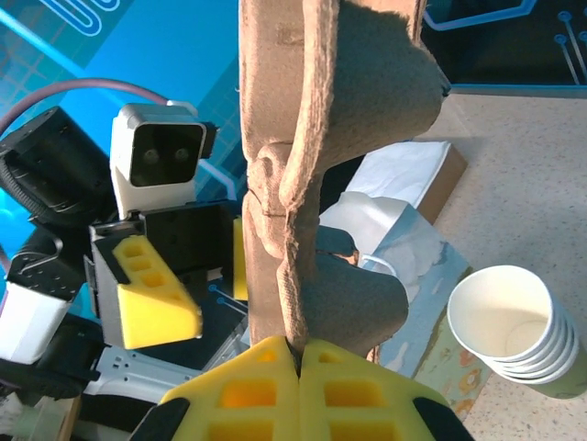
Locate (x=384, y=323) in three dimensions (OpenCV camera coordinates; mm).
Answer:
(29, 32, 117)

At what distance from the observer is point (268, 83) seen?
0.100 m

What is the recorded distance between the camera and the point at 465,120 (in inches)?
29.07

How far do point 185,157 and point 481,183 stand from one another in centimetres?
56.5

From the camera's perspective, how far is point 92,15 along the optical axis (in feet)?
2.007

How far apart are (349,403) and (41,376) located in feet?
1.671

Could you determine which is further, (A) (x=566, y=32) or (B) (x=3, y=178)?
(A) (x=566, y=32)

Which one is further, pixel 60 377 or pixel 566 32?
pixel 566 32

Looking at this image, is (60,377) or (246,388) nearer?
(246,388)

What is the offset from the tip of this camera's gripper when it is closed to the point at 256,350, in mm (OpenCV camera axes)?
(-10, -6, -11)

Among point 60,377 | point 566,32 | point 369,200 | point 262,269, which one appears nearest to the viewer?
point 262,269

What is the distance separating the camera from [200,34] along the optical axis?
681 mm

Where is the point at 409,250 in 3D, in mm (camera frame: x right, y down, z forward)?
(109, 25, 340)

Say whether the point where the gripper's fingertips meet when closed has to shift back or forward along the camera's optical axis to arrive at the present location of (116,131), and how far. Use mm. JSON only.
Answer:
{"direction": "forward", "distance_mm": 106}

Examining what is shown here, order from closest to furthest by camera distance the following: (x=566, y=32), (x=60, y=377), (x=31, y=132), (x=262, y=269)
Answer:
(x=262, y=269) < (x=31, y=132) < (x=60, y=377) < (x=566, y=32)

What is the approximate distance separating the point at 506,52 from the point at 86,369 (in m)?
0.857

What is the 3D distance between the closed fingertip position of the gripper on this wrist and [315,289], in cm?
1.9

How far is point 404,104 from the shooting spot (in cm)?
8.4

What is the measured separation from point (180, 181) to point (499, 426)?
44.8cm

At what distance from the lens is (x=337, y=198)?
2.972ft

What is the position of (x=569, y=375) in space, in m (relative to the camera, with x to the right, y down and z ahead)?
(0.252, 0.139, 0.327)

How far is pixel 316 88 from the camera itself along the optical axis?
6.5cm

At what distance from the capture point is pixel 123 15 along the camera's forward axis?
0.626 metres

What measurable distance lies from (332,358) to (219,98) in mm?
733

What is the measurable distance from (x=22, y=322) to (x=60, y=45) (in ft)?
1.622

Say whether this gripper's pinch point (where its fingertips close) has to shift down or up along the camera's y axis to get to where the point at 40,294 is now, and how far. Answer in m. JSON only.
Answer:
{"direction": "down", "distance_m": 0.028}

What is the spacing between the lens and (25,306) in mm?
338
